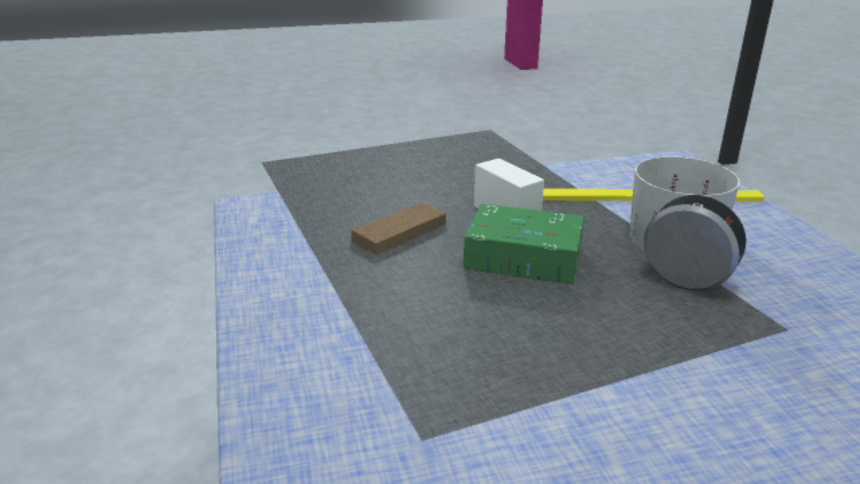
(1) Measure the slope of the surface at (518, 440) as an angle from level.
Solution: 0°
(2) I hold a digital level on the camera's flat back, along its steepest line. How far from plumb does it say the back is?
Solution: 28°
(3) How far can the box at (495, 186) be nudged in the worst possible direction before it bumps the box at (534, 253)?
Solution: 1.8 centimeters
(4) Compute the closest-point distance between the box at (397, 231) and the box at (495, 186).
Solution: 5.4 centimeters
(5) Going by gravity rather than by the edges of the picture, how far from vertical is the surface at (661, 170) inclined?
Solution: 2°
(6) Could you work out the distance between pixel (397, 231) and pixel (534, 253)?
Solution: 15.0 centimeters
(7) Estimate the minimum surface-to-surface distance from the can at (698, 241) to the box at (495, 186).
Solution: 12.9 centimeters
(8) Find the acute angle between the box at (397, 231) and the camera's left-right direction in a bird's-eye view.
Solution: 44°
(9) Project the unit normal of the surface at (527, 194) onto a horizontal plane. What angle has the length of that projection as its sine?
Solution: 89°
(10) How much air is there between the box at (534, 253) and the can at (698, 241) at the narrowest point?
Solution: 5.8 centimeters
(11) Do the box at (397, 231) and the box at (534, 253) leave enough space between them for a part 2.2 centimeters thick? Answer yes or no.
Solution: yes
